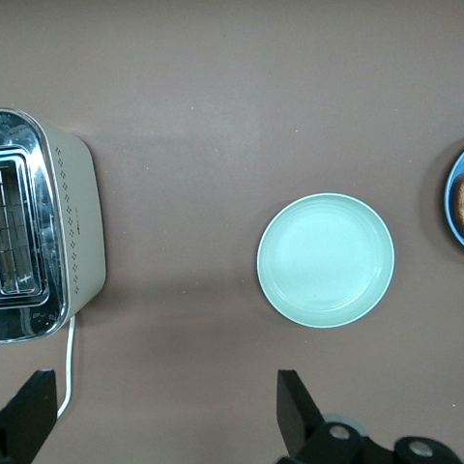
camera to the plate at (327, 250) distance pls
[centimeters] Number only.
55.9

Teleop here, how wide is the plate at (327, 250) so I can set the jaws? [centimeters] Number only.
19.8

